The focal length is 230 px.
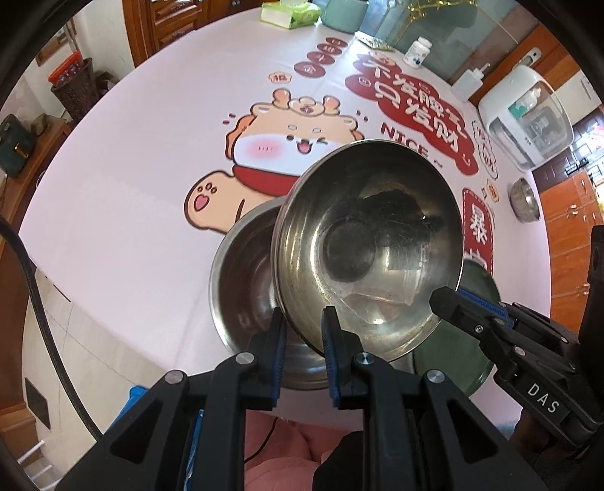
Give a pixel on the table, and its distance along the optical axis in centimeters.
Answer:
[132,189], 19.9 centimeters

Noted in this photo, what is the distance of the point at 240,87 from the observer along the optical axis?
0.863 ft

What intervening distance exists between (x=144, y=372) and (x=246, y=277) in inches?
5.65

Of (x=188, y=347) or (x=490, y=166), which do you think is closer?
(x=188, y=347)

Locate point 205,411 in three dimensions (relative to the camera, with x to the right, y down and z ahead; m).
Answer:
(-0.027, 0.045, 0.052)

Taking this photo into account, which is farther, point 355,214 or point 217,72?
point 217,72

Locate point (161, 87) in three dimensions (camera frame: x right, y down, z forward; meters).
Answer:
(-0.213, -0.258, 0.236)

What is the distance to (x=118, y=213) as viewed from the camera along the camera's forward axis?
190 millimetres

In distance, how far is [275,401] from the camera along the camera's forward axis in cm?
6.7

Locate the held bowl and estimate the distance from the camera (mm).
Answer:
[370,242], 154 mm

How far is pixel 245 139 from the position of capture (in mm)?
242

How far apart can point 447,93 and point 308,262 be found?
69.1cm

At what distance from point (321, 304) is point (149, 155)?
0.253 meters

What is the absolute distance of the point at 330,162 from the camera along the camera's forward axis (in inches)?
4.55

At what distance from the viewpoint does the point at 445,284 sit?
13.3 centimetres

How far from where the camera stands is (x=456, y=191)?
31.3 centimetres

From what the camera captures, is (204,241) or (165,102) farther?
(165,102)

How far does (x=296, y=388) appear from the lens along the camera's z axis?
0.146 m

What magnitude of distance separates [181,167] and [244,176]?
74 millimetres
